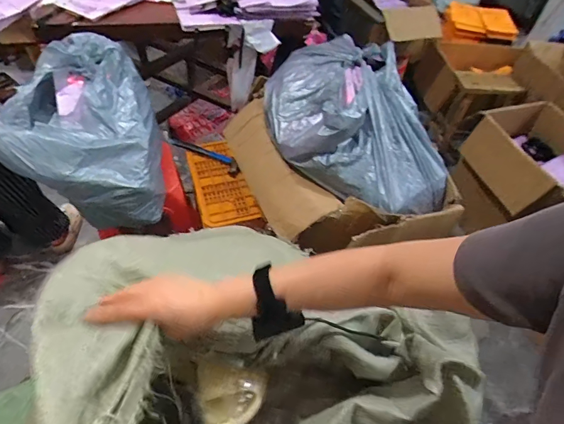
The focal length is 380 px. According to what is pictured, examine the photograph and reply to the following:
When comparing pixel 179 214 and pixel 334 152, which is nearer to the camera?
pixel 334 152

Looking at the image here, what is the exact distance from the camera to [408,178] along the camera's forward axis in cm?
126.2

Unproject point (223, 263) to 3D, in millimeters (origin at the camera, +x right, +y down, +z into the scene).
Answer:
(-101, 90, 666)

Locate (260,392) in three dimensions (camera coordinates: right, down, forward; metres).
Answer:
(-0.032, 0.265, 0.559)

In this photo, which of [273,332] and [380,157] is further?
[380,157]

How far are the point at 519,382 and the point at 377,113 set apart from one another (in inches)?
44.90

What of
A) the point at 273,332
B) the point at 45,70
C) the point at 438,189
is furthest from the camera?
the point at 438,189

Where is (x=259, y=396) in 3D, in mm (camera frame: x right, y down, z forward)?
(-33, 269, 558)

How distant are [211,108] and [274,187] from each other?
1237mm

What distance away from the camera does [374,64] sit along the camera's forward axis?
1.361 metres

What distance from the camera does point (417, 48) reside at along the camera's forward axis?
2480 millimetres

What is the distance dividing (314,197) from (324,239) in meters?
0.163

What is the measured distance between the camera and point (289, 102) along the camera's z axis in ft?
4.152

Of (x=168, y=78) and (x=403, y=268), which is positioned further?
(x=168, y=78)

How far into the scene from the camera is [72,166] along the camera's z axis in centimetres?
97.3

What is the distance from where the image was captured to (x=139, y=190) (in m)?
1.082

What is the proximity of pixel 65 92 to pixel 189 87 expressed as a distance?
97.2 cm

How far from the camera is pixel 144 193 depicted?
1.100 meters

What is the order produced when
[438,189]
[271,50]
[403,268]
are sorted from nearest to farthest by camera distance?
[403,268]
[438,189]
[271,50]

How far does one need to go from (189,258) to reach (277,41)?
109.6 cm

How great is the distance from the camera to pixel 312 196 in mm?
1208

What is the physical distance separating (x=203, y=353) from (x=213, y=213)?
880 mm

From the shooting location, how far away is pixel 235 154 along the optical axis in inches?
55.35
